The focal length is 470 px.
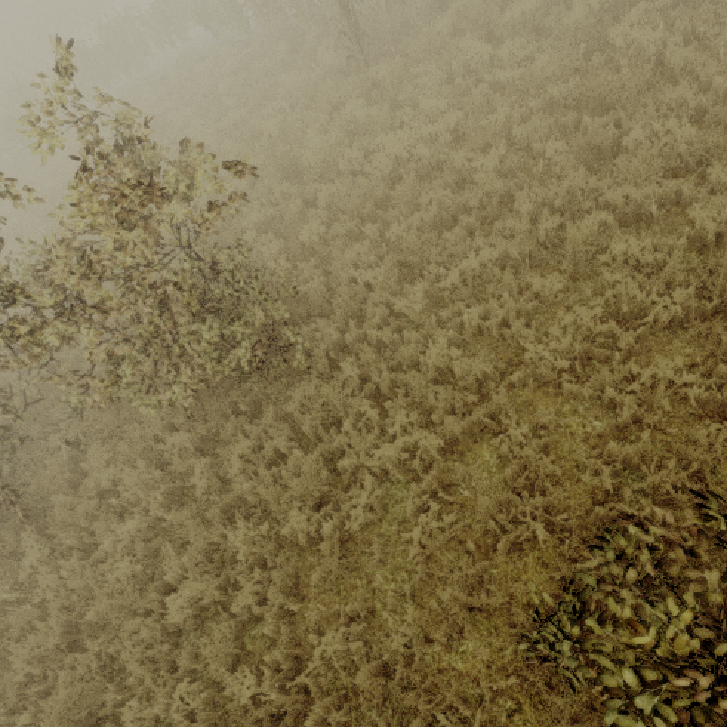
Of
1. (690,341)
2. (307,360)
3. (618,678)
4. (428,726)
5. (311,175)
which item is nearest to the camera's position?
(618,678)

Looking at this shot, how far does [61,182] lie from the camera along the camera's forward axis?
15.0 m

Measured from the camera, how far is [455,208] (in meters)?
7.71

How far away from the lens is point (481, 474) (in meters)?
5.22

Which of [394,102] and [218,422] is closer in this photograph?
[218,422]

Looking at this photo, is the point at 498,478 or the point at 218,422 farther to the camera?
the point at 218,422

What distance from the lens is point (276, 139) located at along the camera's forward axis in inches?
448

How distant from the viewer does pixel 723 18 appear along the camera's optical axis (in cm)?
737

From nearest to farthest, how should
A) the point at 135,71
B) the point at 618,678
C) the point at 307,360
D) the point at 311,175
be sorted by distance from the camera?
the point at 618,678 < the point at 307,360 < the point at 311,175 < the point at 135,71

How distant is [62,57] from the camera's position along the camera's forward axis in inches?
171

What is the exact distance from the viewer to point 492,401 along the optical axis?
537 centimetres

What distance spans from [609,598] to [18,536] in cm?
832

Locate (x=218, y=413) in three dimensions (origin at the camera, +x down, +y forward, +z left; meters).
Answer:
(0.81, 7.32, 2.23)

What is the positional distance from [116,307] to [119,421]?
10.5 feet

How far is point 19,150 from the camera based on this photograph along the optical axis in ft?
65.2

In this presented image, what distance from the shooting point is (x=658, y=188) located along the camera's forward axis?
613 cm

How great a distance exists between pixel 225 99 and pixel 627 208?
11284mm

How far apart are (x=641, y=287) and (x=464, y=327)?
219 cm

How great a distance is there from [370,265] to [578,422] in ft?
13.6

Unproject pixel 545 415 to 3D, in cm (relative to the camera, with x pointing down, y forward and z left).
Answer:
(61, 531, -208)

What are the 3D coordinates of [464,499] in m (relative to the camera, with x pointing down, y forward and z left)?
(1.57, 5.26, -1.15)

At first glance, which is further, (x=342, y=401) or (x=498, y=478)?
(x=342, y=401)

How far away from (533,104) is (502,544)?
729 centimetres
